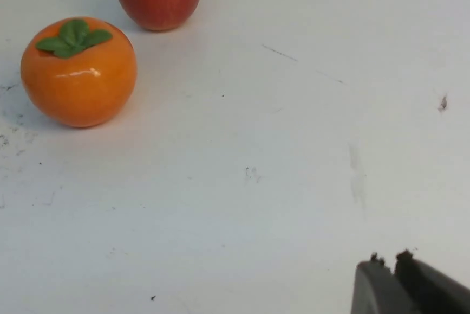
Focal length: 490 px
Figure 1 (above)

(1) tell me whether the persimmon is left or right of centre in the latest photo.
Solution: left
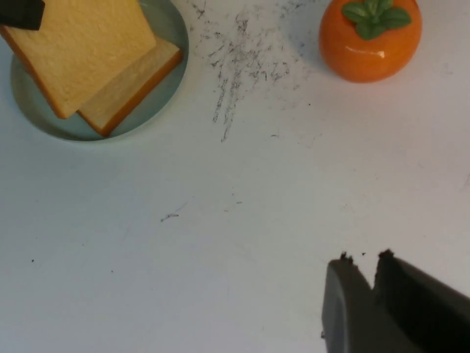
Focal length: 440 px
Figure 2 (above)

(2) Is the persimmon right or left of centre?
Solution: right
